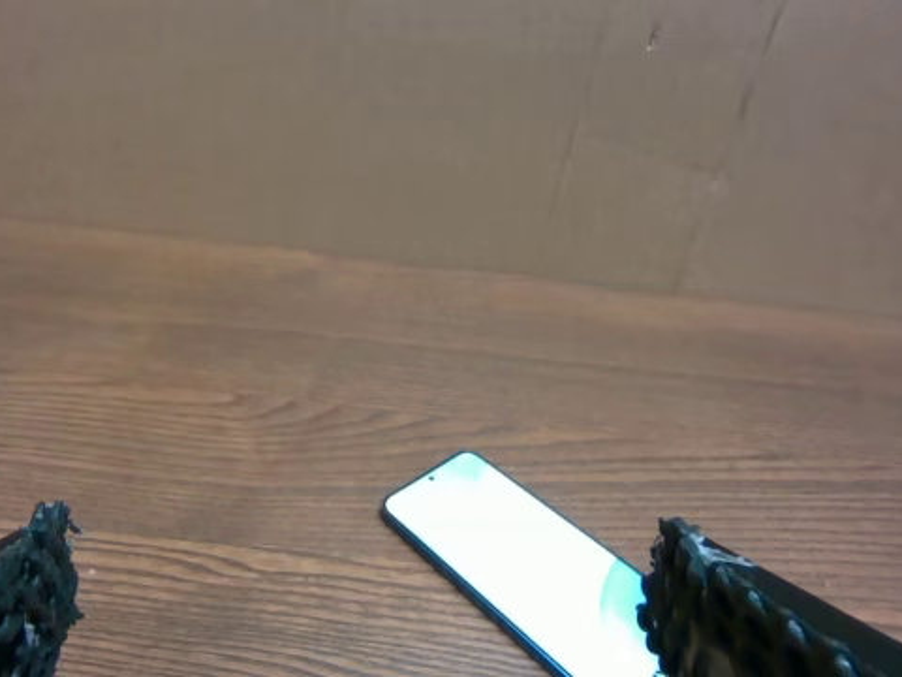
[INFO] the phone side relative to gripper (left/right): Right
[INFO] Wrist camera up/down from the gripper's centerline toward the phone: Down
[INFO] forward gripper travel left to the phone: 0.138 m
